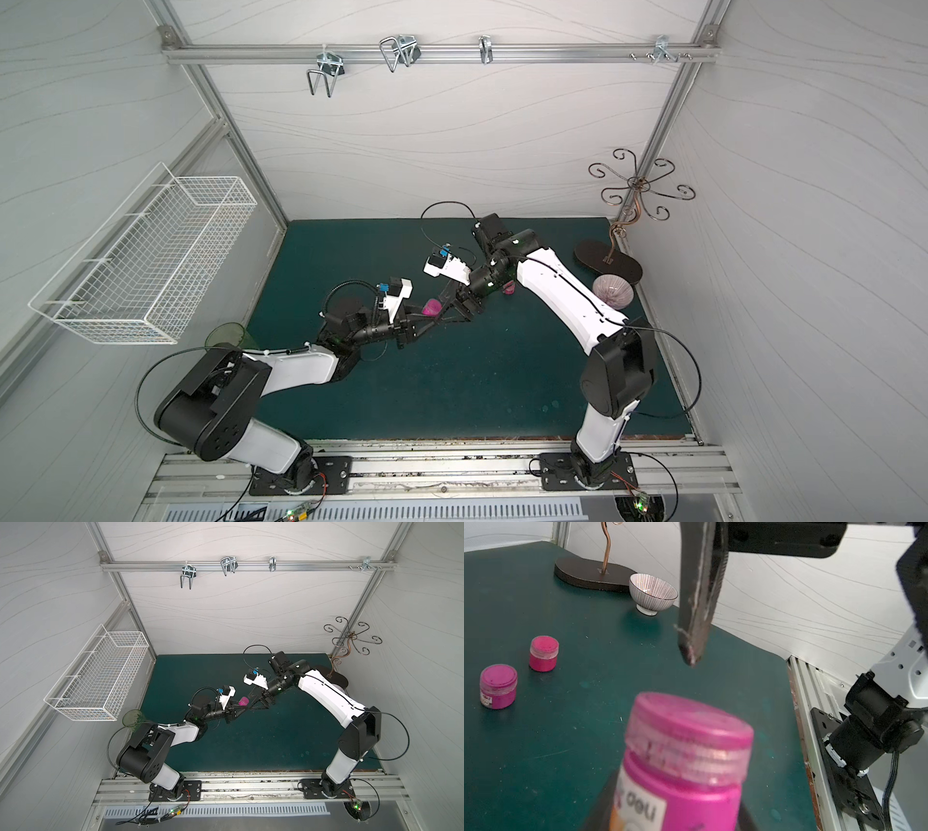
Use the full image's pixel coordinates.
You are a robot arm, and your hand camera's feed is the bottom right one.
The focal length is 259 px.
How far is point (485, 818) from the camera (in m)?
0.206
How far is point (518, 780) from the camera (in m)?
0.235
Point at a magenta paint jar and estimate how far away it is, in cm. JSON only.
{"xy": [686, 817], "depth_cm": 6.0}
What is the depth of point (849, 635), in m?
0.644
